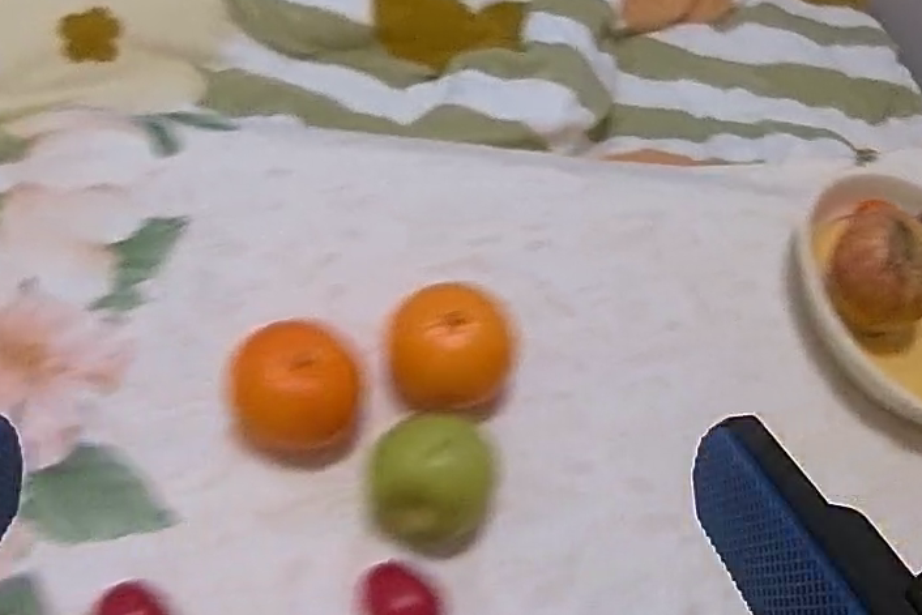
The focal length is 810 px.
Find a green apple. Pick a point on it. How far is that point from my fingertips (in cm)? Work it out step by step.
Where the fingertips would meet: pixel (362, 397), depth ≈ 13.1 cm
Green apple: pixel (429, 469), depth ≈ 29.2 cm
Forward = object depth − fingertip depth = 29.2 − 13.1 = 16.1 cm
Right of the fingertips ≈ 2.5 cm
Down from the fingertips ≈ 7.2 cm
Straight-line distance = √(forward² + right² + down²) = √(16.1² + 2.5² + 7.2²) = 17.8 cm
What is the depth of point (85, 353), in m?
0.362
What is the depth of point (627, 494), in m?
0.335
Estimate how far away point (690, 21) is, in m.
0.985
